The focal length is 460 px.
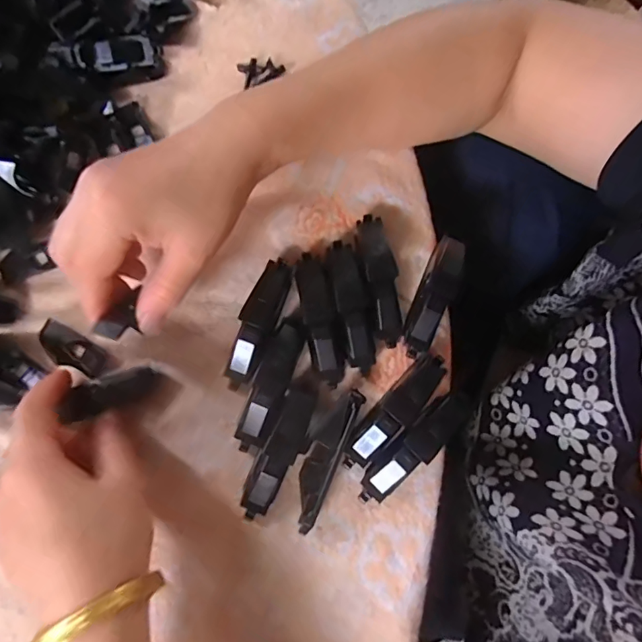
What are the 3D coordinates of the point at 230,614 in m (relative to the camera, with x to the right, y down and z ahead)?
(-0.050, 0.162, 0.255)

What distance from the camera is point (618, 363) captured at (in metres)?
0.262

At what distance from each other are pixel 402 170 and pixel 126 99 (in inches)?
7.57

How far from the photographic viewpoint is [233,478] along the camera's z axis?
0.270 meters

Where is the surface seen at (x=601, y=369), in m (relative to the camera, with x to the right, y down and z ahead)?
(0.163, 0.028, 0.270)

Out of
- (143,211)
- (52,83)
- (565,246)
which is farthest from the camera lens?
(565,246)

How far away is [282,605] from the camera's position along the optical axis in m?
0.257

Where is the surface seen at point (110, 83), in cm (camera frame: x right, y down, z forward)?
(-14.1, -15.9, 31.0)

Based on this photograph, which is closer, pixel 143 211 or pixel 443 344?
pixel 143 211

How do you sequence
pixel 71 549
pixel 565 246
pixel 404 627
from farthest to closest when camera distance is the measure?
1. pixel 565 246
2. pixel 404 627
3. pixel 71 549

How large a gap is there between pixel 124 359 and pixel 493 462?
0.251m

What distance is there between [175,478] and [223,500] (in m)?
0.031

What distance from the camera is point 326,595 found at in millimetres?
258

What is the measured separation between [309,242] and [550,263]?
214 millimetres

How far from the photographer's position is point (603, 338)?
0.882 feet

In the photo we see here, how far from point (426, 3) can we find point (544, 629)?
1322 mm

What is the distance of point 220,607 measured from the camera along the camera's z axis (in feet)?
0.840

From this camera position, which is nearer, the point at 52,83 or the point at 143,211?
the point at 143,211

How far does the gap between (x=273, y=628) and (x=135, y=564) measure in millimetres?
95

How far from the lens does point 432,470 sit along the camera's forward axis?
27.3 centimetres

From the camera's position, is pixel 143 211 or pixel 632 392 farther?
pixel 632 392

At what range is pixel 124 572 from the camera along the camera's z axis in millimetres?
202

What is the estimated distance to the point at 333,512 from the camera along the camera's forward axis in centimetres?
26.7
